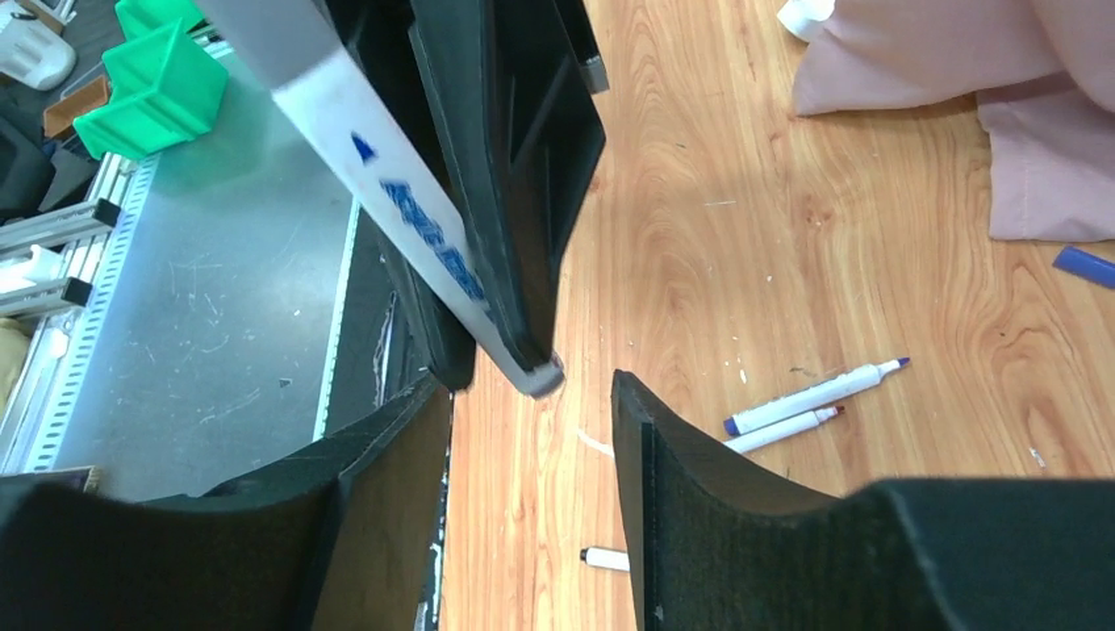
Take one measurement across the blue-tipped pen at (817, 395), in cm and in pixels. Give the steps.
Physical span ≈ 10.9 cm
Opposite edges: (727, 430), (904, 362)
Apparent span = sqrt((904 - 727)^2 + (430 - 362)^2) = 190 px
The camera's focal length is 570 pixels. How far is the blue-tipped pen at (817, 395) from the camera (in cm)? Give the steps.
Distance = focal length * physical span / apparent span = 570 * 10.9 / 190 = 32.7 cm
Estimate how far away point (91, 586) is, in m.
0.038
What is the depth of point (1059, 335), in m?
0.309
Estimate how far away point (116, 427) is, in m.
0.557
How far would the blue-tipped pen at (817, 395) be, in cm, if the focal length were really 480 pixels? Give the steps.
Distance = focal length * physical span / apparent span = 480 * 10.9 / 190 = 27.5 cm
